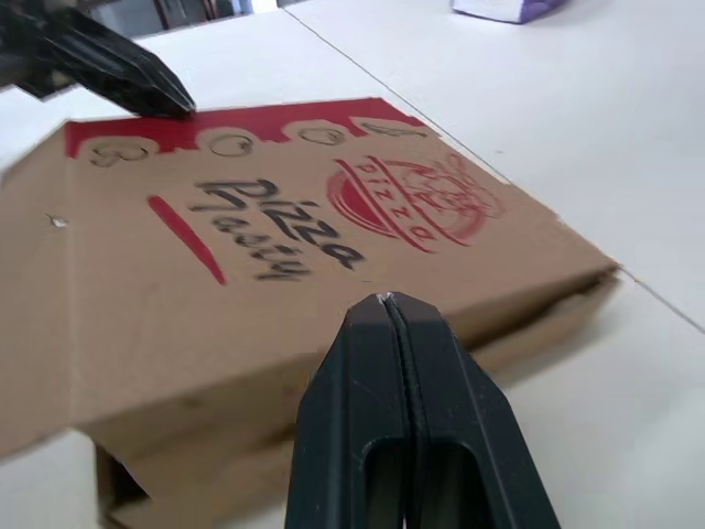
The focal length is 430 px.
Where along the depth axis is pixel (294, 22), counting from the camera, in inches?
21.5 in.
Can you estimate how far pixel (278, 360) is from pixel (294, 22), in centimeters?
55.3 cm.
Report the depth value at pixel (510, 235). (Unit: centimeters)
17.4 cm.
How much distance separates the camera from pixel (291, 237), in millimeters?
153 mm.
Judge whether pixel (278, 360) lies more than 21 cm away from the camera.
No.
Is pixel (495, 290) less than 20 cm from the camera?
Yes.
